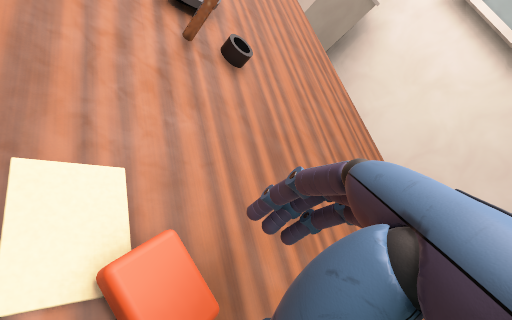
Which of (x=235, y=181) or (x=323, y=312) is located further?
(x=235, y=181)

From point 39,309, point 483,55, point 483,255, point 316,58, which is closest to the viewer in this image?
point 483,255

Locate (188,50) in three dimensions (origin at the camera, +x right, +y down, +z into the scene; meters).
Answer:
(-0.115, -0.186, 0.482)

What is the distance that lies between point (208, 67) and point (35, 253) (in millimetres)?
376

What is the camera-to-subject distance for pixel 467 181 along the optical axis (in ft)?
7.420

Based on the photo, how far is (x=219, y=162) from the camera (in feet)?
1.285

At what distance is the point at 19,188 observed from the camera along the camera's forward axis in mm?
224

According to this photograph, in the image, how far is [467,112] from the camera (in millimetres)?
2316

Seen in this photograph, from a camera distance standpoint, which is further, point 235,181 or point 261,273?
point 235,181

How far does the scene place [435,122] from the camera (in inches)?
97.45

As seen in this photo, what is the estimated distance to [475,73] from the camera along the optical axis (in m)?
2.308

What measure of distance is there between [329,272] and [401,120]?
2.961 meters

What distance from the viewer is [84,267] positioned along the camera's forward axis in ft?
0.739

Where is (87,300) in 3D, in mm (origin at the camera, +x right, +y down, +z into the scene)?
(-129, 107, 217)

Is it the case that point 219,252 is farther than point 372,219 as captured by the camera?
Yes

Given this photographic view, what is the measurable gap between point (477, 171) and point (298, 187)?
8.749 ft

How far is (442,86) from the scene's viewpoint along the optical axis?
246.9cm

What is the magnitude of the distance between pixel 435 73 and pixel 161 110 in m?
2.840

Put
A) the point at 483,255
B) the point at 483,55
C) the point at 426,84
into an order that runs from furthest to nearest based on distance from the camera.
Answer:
the point at 426,84
the point at 483,55
the point at 483,255

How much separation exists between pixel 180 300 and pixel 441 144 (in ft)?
9.022

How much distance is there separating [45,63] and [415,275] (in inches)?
14.47

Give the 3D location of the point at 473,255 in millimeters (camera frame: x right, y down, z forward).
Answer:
(48, 21, 62)

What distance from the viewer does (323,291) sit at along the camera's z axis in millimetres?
82
